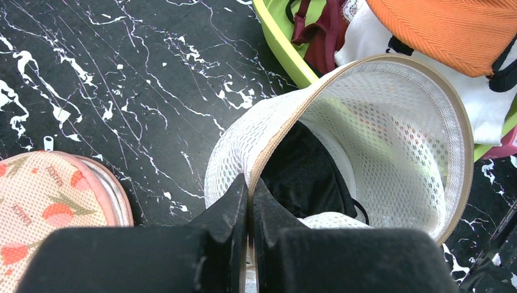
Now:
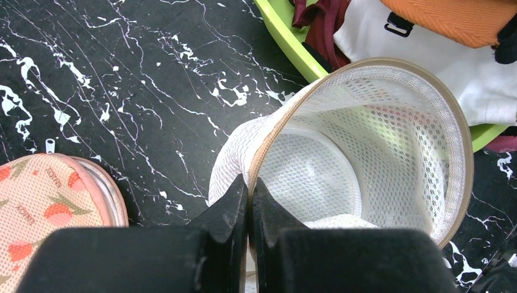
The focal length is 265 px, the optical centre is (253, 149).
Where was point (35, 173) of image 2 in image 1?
[34, 171]
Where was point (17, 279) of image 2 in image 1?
[11, 284]
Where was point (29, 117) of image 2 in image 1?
[25, 113]
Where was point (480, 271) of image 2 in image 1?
[467, 269]
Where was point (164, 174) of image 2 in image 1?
[169, 174]
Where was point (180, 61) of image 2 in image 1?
[187, 63]
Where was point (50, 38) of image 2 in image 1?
[50, 32]
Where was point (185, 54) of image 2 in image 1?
[192, 56]
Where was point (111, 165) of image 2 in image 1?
[114, 165]
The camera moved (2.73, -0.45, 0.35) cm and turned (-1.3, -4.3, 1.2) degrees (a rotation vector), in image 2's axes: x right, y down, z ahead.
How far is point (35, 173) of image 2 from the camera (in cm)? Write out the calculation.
Match in image 1: (34, 171)
Lens distortion: small
Without the rotation = (34, 171) rotated by (1.3, 4.3, -1.2) degrees = (66, 168)
Parallax in x = 66 − 35 = 31 px
Pixels from centre = 66 − 253 = -187 px
Depth = (focal length × move right − pixels from centre × move ahead) ÷ parallax = (265 × 2.73 − (-187) × 0.35) ÷ 31 = (723.45 − (-65.45)) ÷ 31 = 788.9 ÷ 31 = 25.4 cm
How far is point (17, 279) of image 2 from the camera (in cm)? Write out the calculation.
Match in image 1: (11, 284)
Lens distortion: small
Without the rotation = (11, 284) rotated by (1.3, 4.3, -1.2) degrees = (50, 273)
Parallax in x = 50 − 17 = 33 px
Pixels from centre = 50 − 253 = -203 px
Depth = (focal length × move right − pixels from centre × move ahead) ÷ parallax = (265 × 2.73 − (-203) × 0.35) ÷ 33 = (723.45 − (-71.05)) ÷ 33 = 794.5 ÷ 33 = 24.1 cm
